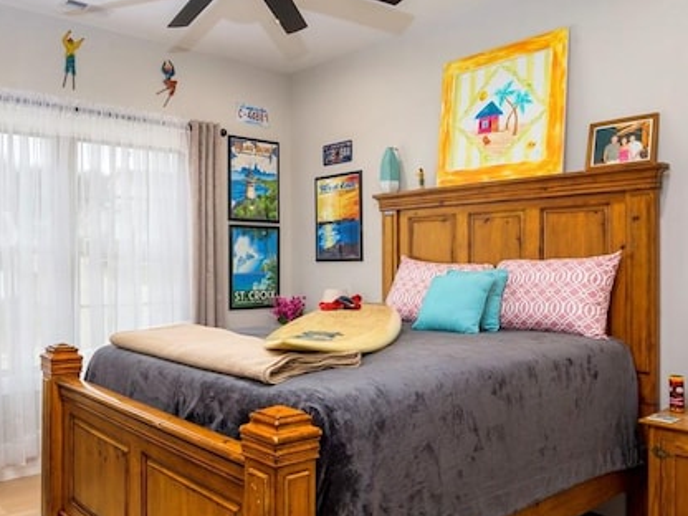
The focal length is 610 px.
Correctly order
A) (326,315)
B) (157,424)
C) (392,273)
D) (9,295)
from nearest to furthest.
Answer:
(157,424), (326,315), (9,295), (392,273)

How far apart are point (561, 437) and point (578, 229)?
122 cm

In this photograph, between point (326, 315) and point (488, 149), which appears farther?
point (488, 149)

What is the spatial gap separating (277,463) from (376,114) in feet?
10.9

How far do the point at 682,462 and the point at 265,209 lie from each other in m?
3.17

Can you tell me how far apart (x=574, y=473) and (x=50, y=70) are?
11.7 feet

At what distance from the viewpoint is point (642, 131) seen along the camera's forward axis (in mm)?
3091

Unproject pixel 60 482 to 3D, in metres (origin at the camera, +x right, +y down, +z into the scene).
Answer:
(-1.22, 0.96, 2.51)

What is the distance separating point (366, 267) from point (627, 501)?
2.11 m

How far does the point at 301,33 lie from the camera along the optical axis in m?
4.14

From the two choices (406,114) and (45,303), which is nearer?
(45,303)

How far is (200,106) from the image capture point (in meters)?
4.37

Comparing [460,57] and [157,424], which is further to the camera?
[460,57]

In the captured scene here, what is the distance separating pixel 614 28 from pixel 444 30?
107 cm

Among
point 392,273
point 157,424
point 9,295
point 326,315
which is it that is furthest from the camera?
point 392,273

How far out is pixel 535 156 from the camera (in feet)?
11.3

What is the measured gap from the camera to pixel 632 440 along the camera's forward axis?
2.90 m

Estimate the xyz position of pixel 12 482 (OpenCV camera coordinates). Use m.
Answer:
(-1.94, 1.31, 3.39)

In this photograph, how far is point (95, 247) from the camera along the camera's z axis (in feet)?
12.3

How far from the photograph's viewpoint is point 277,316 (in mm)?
4566

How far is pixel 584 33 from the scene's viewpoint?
131 inches

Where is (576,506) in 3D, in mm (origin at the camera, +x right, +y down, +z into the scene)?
(926, 1003, 2584)

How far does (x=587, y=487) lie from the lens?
2.64 metres
